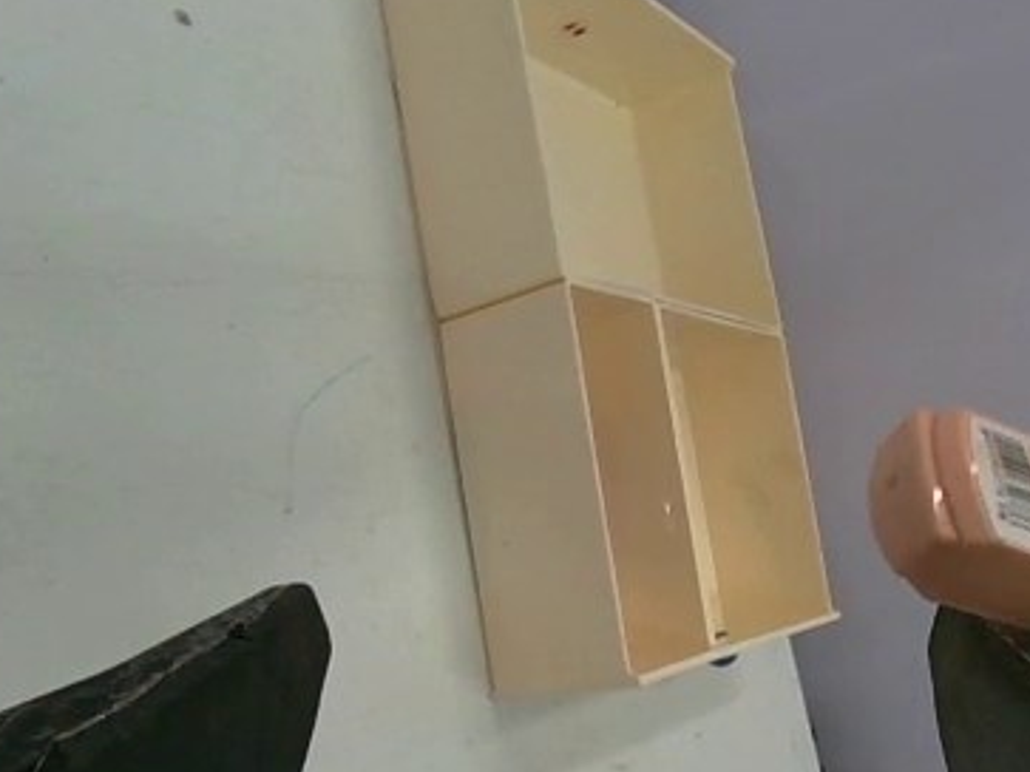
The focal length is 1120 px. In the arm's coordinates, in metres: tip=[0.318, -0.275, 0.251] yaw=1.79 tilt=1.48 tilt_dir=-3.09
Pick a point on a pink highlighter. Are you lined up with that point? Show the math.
Pink highlighter: pixel (1028, 535)
Spot straight below the gripper: (622, 615)
Offset right in the image ≈ -0.009 m (measured in the arm's xy plane; from this camera angle, the point appears right of the landing spot)
Offset up in the image ≈ -0.005 m (measured in the arm's xy plane; from this camera angle, the point appears above the landing spot)
Image right, in the arm's axes = (cos(yaw), sin(yaw)) = (cos(1.79), sin(1.79)) = (-0.217, 0.976)
Image up, in the arm's axes = (-sin(yaw), cos(yaw)) = (-0.976, -0.217)
Move = offset right * image right + offset up * image up = -0.009 * (-0.217, 0.976) + (-0.005) * (-0.976, -0.217) = (0.007, -0.008) m
Goal = tip + move = (0.318, -0.275) + (0.007, -0.008) = (0.325, -0.283) m
Length of the move = sqrt(0.007^2 + (-0.008)^2) = 0.011 m
Lined up (within 0.02 m)? 0.011 < 0.02, so yes
